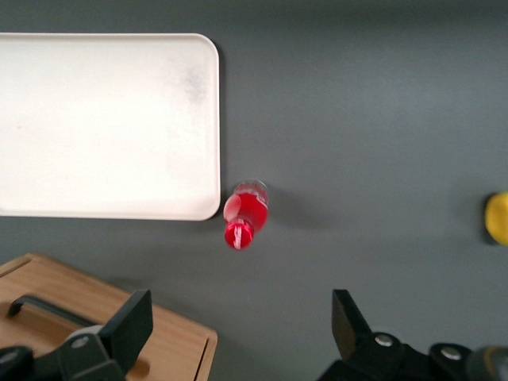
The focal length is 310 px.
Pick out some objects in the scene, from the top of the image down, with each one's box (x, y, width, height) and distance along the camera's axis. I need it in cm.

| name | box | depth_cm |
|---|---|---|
| white rectangular tray | [0, 33, 220, 187] | 44.8 |
| red bottle | [223, 180, 45, 70] | 32.0 |
| wooden box | [0, 254, 217, 127] | 44.3 |

